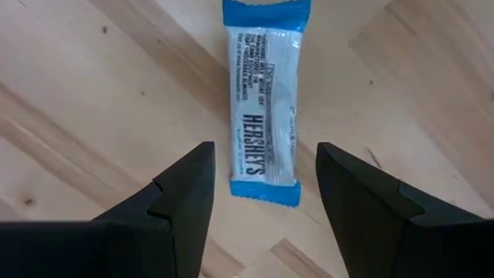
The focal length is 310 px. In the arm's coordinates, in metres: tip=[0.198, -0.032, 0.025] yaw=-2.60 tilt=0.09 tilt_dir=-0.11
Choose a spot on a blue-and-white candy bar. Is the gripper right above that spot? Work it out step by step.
Blue-and-white candy bar: pixel (265, 124)
Where the gripper would land: (273, 135)
Error right in the image ≈ -0.004 m
Error up in the image ≈ 0.006 m
Image right, in the arm's axes = (cos(yaw), sin(yaw)) = (cos(-2.60), sin(-2.60)) = (-0.857, -0.516)
Image up, in the arm's axes = (-sin(yaw), cos(yaw)) = (0.516, -0.857)
Move = error right * image right + error up * image up = -0.004 * (-0.857, -0.516) + 0.006 * (0.516, -0.857) = (0.007, -0.003) m
Target = tip + move = (0.198, -0.032) + (0.007, -0.003) = (0.205, -0.035) m
Length of the move = sqrt(0.007^2 + (-0.003)^2) = 0.008 m
Lined up (within 0.02 m)? 0.008 < 0.02, so yes
